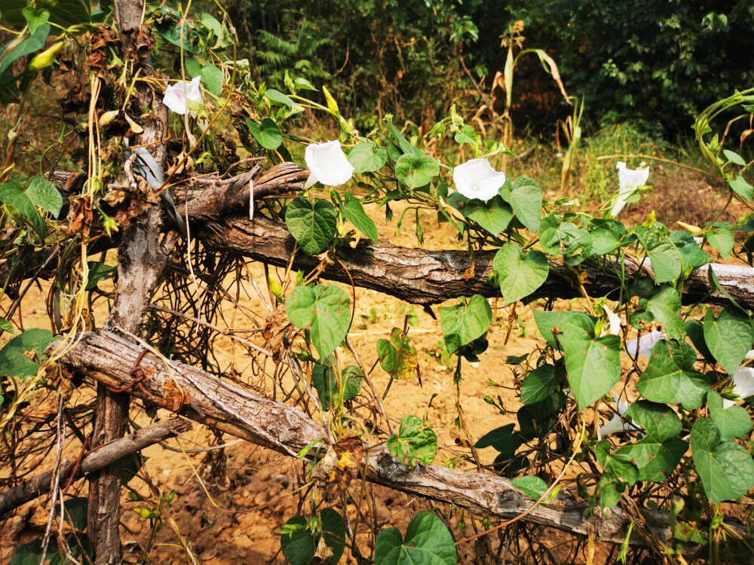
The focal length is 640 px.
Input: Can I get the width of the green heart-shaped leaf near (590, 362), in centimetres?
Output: About 8.4 centimetres across.
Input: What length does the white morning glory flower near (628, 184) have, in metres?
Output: I'd say 0.068 metres.
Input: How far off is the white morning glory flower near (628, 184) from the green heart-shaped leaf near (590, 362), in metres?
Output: Estimated: 0.240 metres.
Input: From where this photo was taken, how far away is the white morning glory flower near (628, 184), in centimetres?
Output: Depth: 80.8 centimetres.
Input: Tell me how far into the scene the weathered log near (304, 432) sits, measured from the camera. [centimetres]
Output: I'd say 79.3 centimetres.
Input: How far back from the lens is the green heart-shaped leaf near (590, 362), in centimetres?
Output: 72.8 centimetres from the camera.
